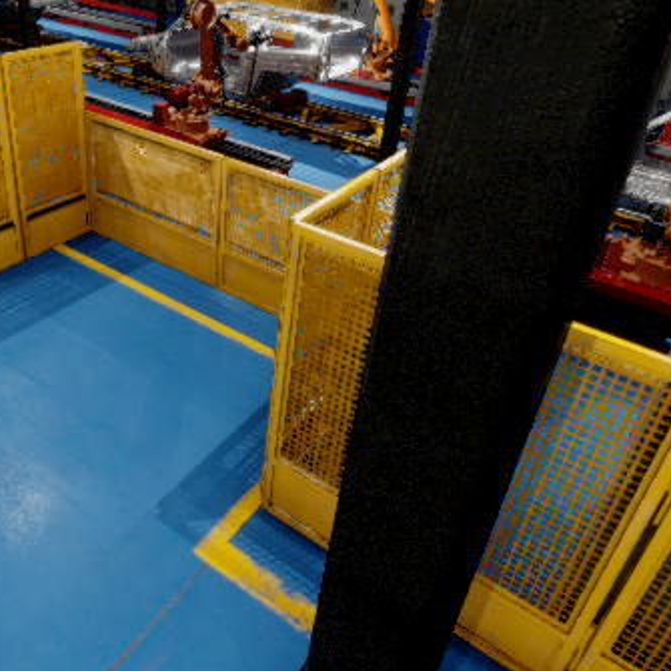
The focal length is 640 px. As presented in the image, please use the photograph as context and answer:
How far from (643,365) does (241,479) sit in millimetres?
2946

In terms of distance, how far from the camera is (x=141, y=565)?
13.6ft

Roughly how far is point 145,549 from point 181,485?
56cm

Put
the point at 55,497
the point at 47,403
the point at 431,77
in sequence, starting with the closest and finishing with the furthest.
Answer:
the point at 431,77
the point at 55,497
the point at 47,403

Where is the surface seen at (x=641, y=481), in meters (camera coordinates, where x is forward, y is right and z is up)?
(3.14, 1.29, -0.61)

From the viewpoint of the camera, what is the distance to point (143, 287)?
6629 millimetres

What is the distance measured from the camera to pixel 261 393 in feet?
18.4

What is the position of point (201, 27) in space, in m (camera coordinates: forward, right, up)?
(8.22, -1.87, 4.26)

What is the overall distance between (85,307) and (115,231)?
1444 mm

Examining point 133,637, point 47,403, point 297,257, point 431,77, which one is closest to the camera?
point 431,77

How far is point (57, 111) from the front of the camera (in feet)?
20.6

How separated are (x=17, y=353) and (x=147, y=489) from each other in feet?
6.54

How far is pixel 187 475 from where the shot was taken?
15.7 feet

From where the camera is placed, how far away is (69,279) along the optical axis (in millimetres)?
6546

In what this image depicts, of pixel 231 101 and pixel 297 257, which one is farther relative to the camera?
pixel 231 101

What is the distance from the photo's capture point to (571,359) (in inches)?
264

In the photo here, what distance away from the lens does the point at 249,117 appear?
11405 millimetres

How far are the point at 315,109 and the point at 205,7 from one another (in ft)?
13.2

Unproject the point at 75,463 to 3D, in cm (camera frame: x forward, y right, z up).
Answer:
(468, -196, -94)

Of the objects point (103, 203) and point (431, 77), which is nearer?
point (431, 77)

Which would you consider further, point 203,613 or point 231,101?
point 231,101

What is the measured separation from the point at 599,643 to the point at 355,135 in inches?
339

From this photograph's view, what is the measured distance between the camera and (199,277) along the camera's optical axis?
6.89 m
